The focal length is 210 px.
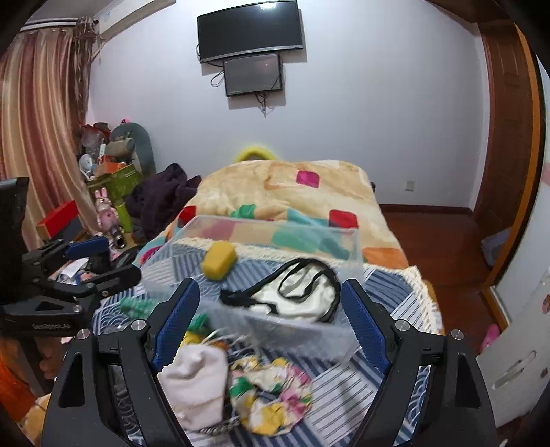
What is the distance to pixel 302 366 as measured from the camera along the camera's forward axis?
0.613ft

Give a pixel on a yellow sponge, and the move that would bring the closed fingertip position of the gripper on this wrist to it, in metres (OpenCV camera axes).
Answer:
(219,259), offset (-0.073, 0.007, 0.173)

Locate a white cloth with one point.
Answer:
(193, 382)

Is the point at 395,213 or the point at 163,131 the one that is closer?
the point at 163,131

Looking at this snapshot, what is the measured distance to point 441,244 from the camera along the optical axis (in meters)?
1.203

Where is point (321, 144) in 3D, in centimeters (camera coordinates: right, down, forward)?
(38.0, -60.1, 140.7)

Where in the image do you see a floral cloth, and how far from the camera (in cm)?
[272,395], 15.5 cm

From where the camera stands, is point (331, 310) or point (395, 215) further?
point (395, 215)

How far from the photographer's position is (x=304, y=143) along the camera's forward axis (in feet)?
4.663

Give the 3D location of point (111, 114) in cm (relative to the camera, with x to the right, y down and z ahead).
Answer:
(-146.4, -106.9, 135.7)

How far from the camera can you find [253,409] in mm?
136

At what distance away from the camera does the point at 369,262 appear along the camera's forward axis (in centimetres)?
42.8

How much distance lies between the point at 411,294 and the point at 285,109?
1404 mm

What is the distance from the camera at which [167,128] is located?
4.714 ft

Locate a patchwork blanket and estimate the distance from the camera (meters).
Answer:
[285, 186], 0.703 meters

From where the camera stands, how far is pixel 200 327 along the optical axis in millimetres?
183

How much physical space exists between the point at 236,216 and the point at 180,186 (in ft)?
0.958

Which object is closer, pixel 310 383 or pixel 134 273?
pixel 134 273

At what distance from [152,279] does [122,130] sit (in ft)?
5.898

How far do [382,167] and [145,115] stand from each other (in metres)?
1.967

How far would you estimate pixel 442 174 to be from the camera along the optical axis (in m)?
1.338

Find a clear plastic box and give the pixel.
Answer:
(309,330)
